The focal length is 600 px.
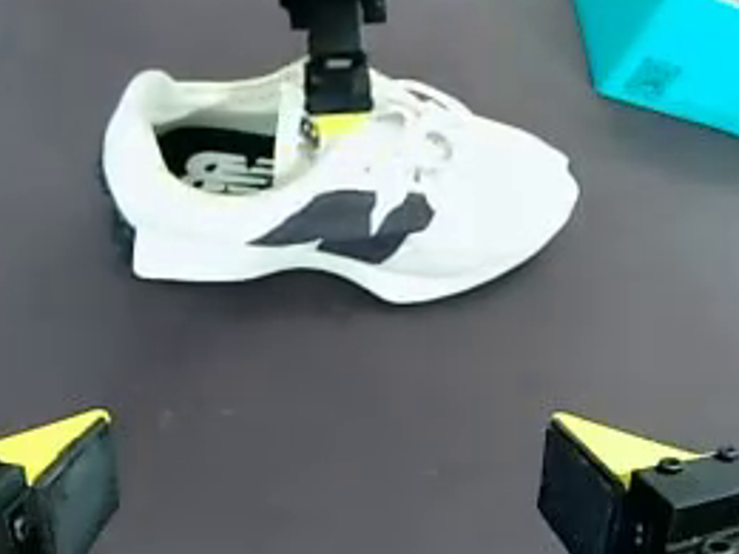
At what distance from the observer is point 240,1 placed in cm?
44.8

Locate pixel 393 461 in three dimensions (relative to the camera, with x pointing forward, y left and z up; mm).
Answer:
(332, -15, -106)

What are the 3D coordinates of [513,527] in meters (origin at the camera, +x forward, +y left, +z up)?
(0.329, -0.086, -0.150)

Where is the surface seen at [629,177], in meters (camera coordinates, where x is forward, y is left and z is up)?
(0.453, -0.214, 0.076)

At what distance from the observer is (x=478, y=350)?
36.9 cm

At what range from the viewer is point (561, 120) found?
463 mm

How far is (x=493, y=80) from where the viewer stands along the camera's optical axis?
1.524ft

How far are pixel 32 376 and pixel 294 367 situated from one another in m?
0.15

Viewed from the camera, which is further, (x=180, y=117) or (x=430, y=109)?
(x=430, y=109)

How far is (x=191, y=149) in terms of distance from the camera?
0.33 m

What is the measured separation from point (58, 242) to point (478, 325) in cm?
27.0

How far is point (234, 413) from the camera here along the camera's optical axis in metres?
0.32

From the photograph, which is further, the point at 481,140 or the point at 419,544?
the point at 481,140

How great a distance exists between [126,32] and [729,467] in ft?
1.54

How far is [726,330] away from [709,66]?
221 mm

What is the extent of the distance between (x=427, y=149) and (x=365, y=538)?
218mm

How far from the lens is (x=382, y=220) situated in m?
0.32

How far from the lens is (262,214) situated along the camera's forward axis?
288 mm

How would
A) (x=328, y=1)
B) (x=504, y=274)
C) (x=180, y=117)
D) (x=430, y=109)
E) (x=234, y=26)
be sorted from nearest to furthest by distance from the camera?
(x=328, y=1)
(x=180, y=117)
(x=430, y=109)
(x=504, y=274)
(x=234, y=26)

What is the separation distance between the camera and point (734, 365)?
1.326ft

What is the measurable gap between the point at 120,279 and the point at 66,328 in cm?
4.5

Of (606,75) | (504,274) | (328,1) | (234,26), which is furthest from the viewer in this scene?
(606,75)

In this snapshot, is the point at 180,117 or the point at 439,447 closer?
the point at 180,117
